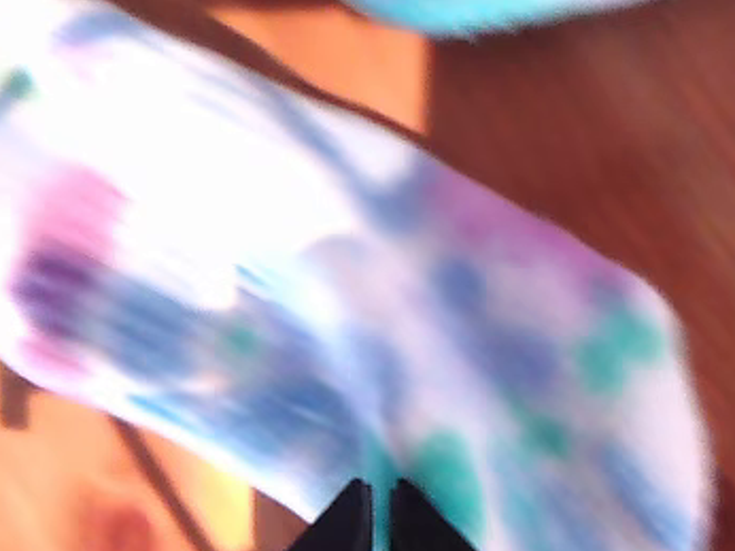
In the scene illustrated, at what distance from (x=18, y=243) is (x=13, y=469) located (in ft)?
0.190

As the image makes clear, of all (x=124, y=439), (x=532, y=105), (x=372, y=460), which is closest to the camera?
(x=372, y=460)

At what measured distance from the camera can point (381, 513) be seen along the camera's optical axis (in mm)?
117

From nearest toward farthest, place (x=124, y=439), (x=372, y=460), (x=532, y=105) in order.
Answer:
1. (x=372, y=460)
2. (x=532, y=105)
3. (x=124, y=439)

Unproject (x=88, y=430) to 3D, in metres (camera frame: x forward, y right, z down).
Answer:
(0.178, -0.052, 0.029)

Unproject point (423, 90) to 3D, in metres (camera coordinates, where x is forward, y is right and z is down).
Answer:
(0.156, 0.009, -0.030)

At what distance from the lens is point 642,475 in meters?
0.126

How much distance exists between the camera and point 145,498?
177 mm

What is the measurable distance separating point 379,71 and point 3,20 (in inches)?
2.27

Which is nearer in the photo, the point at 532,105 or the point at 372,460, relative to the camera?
the point at 372,460

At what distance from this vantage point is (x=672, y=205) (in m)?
0.149

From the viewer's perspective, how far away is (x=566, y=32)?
15.0 cm

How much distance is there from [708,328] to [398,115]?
0.059 metres

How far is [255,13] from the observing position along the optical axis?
16.2 centimetres

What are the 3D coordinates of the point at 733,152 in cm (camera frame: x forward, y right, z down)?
(14.7, 5.5, -1.9)

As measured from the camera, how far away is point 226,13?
0.163 m

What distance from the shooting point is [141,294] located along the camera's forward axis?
5.65 inches

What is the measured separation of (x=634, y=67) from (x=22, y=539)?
0.139m

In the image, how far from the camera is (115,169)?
14.3 cm

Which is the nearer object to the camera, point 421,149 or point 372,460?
point 372,460

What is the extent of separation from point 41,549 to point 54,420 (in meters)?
0.026

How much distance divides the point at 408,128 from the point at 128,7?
53mm
